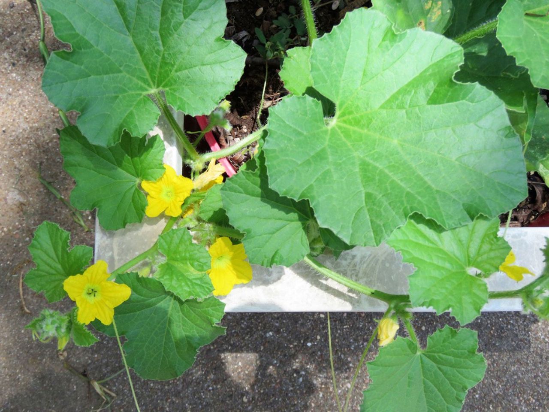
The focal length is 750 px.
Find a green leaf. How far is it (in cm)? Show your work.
Location: (392, 134)
Endpoints: (273, 108), (523, 168)
Apparent size = sqrt((523 - 273)**2 + (168 - 108)**2) = 257 px
True size ~ 16.5 cm
Distance from the camera = focal length * true size / apparent size = 750 * 16.5 / 257 = 48.2 cm
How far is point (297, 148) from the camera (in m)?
0.48
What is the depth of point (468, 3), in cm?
55.8
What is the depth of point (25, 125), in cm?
71.9
